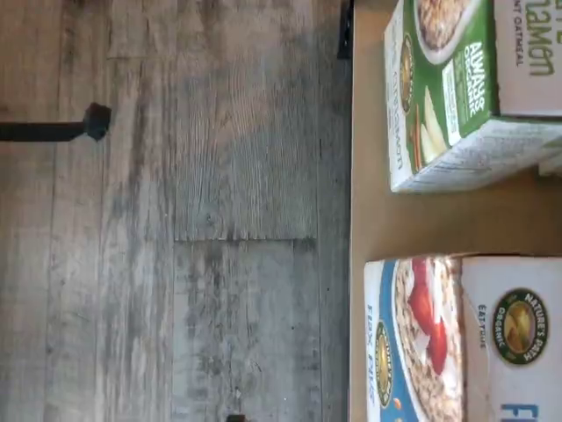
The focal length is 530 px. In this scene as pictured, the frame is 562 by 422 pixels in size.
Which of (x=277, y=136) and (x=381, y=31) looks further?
(x=277, y=136)

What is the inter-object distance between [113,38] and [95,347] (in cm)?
29.3

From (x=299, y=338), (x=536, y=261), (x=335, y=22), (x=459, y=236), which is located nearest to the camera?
(x=536, y=261)

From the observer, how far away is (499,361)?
0.657 feet

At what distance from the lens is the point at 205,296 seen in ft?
1.582

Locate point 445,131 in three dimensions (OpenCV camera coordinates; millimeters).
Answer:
(76, -43, 256)

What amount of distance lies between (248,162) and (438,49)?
261 mm

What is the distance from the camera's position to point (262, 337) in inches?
18.75

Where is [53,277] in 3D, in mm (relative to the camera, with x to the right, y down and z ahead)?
(-218, 52, 493)

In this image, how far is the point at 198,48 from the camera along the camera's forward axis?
0.510 m

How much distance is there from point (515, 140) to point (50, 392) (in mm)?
444

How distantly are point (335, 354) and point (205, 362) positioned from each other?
11.7 cm

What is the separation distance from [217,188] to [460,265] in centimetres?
32.4

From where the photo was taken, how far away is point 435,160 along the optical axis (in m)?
0.284

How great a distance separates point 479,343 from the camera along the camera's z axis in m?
0.200

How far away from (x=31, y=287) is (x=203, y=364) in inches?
6.93

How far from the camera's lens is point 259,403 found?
470 millimetres

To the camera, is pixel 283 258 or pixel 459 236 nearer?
pixel 459 236

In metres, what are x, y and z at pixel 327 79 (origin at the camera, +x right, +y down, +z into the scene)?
(0.037, -0.133, 0.501)

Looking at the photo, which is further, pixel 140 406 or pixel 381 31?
pixel 140 406

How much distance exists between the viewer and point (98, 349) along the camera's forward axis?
0.483 metres

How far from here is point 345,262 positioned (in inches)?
18.91

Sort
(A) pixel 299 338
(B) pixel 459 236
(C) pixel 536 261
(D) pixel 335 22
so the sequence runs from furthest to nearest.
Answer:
(D) pixel 335 22, (A) pixel 299 338, (B) pixel 459 236, (C) pixel 536 261
